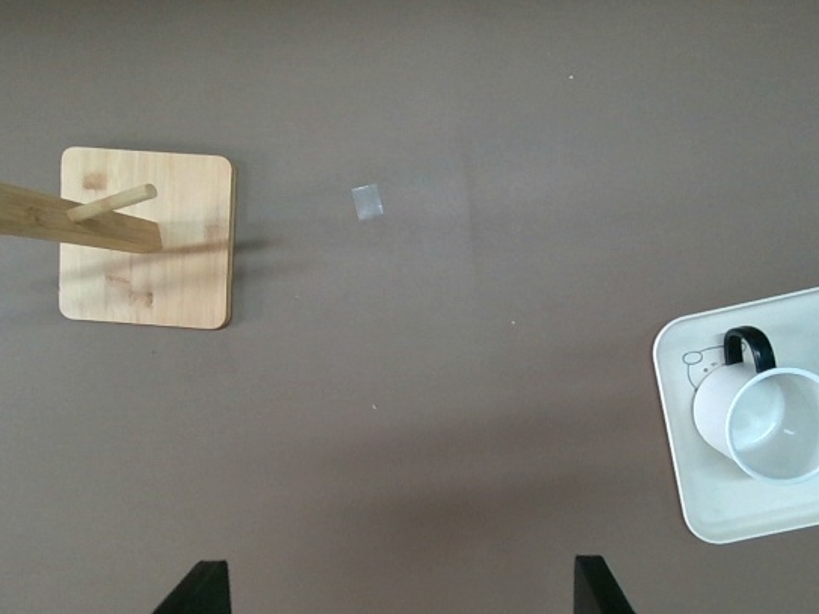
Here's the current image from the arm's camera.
From the tips of the fingers, how far is it to the wooden peg at (138, 193)? A rough figure will do. Tell me briefly.

Approximately 34 centimeters.

